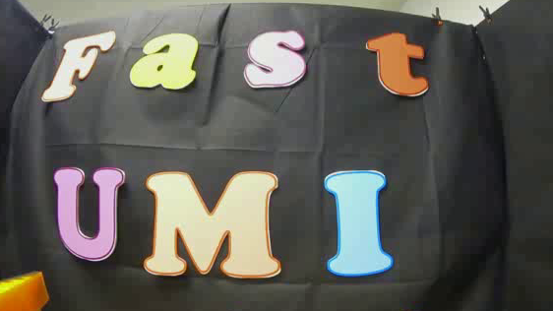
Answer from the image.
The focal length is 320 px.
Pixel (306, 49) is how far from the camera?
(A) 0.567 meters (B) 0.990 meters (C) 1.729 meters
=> B
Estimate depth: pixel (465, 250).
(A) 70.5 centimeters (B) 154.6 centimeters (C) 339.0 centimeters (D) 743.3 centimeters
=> A
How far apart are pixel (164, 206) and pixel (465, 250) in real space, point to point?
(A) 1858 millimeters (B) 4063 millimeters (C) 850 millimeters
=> C
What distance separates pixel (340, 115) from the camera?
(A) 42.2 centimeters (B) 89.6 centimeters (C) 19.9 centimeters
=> B
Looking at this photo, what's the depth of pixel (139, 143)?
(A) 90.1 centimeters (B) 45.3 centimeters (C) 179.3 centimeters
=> A
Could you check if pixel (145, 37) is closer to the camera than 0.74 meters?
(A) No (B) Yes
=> A
